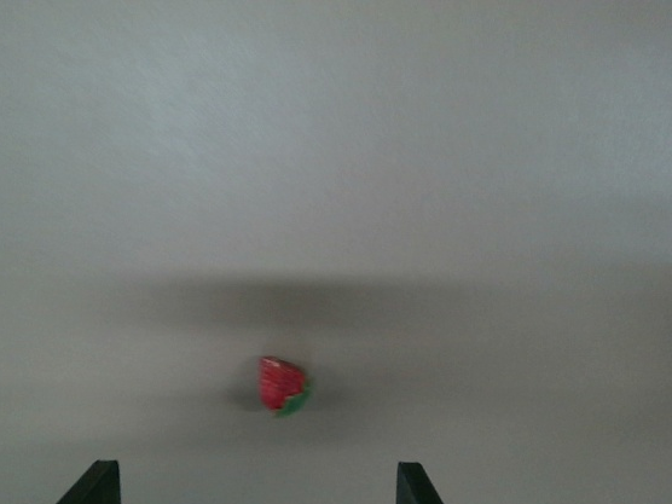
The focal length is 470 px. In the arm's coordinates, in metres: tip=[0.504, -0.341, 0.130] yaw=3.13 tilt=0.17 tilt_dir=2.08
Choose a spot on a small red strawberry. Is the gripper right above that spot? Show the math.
Small red strawberry: at (283, 383)
Where the gripper would land: (253, 344)
Gap right in the image ≈ 0.016 m
Gap up in the image ≈ -0.018 m
Image right, in the arm's axes = (cos(yaw), sin(yaw)) = (cos(3.13), sin(3.13)) = (-1.000, 0.012)
Image up, in the arm's axes = (-sin(yaw), cos(yaw)) = (-0.012, -1.000)
Move = gap right · image right + gap up · image up = 0.016 · (-1.000, 0.012) + (-0.018) · (-0.012, -1.000) = (-0.016, 0.018) m
Goal = tip + move = (0.504, -0.341) + (-0.016, 0.018) = (0.488, -0.323) m
Length of the move = √((-0.016)² + 0.018²) = 0.024 m
Lined up (within 0.02 m)? 0.024 ≥ 0.02, so no
